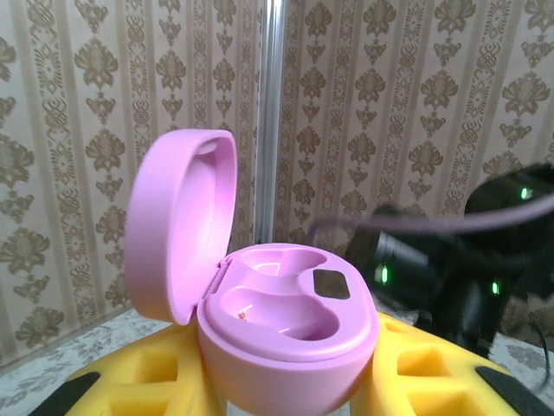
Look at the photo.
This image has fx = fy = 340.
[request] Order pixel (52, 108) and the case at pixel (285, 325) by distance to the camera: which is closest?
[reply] case at pixel (285, 325)
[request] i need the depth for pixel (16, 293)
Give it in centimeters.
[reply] 50.6
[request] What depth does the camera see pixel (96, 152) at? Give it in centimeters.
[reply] 55.6
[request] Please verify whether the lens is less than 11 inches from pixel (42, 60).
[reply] no
